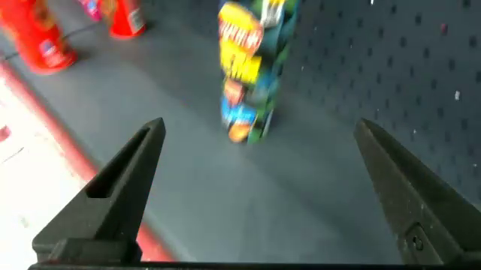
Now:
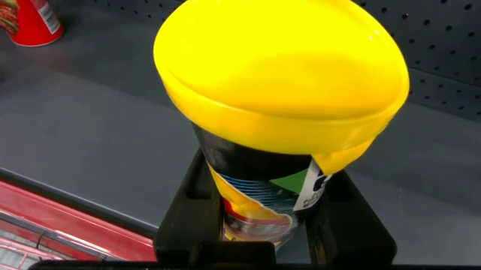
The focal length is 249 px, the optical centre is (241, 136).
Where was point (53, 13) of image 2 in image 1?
[141, 16]
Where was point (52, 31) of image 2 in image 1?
[136, 29]
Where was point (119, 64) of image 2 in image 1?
[168, 65]
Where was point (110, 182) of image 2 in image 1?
[113, 151]
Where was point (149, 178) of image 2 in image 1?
hidden
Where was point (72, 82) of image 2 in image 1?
[129, 70]
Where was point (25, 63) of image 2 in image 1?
[108, 49]
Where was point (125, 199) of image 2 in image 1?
hidden
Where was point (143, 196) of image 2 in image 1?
hidden
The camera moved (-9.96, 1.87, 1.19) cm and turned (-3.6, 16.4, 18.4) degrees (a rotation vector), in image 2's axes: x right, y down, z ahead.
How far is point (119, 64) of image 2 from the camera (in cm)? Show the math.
Match in image 1: (168, 65)
Lens distortion: small
Without the rotation = (168, 65) rotated by (3.6, -16.4, -18.4) degrees = (53, 80)
Shift in x = 53 - 119 = -66 px
Pixels from centre = 53 - 241 = -188 px
Depth = (focal length · move right - pixels from centre · move ahead) / shift = (249 · (-9.96) - (-188) · 1.19) / (-66) = (-2480.04 - (-223.72)) / (-66) = -2256.32 / (-66) = 34.2 cm
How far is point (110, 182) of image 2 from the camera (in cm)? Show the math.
Match in image 1: (113, 151)
Lens distortion: small
Without the rotation = (113, 151) rotated by (3.6, -16.4, -18.4) degrees = (19, 198)
Shift in x = 19 - 110 = -91 px
Pixels from centre = 19 - 241 = -222 px
Depth = (focal length · move right - pixels from centre · move ahead) / shift = (249 · (-9.96) - (-222) · 1.19) / (-91) = (-2480.04 - (-264.18)) / (-91) = -2215.86 / (-91) = 24.4 cm
